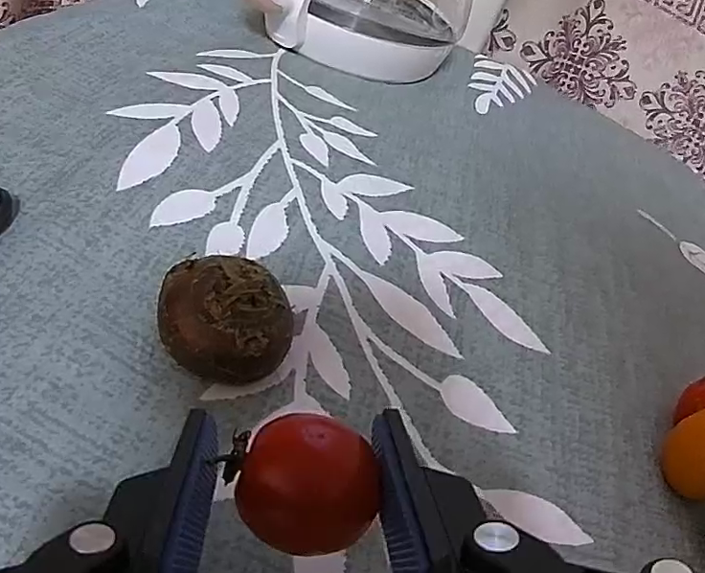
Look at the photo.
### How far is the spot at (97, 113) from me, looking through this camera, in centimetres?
23.2 cm

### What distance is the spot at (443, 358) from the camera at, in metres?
0.204 m

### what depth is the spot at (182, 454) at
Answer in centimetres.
9.6 cm

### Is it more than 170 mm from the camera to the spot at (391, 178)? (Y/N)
Y

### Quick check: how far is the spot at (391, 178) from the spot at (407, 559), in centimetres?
21.5 cm

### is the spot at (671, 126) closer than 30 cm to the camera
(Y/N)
N

